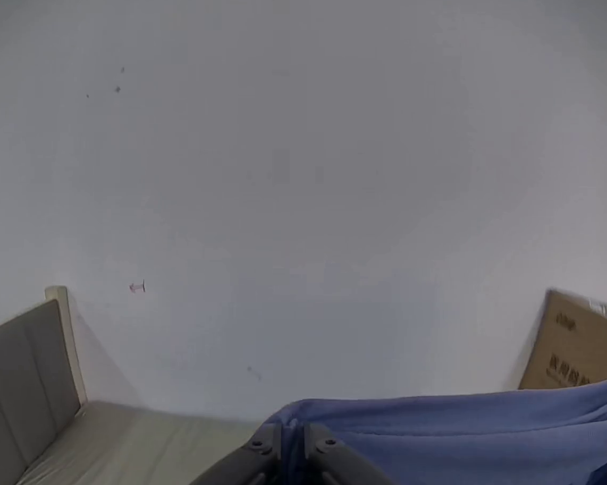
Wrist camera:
Going straight from the surface at 530,375 to the surface at 130,473 covers 49.3 inches.
The surface at 360,368 has a depth from the camera of 30.6 inches.
Measured point to point, the surface at 173,168 and the surface at 237,342 are 19.0 inches apart.
Of the two, the surface at 130,473 and the surface at 530,375, the one nearest the camera is the surface at 130,473.
